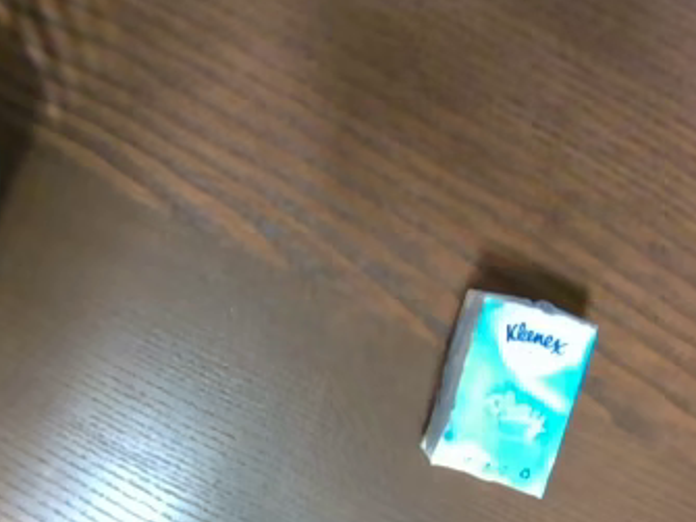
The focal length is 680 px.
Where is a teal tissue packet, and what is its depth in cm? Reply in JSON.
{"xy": [522, 344], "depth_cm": 27.3}
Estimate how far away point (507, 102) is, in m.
0.294
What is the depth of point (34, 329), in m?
0.313
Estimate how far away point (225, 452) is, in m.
0.314
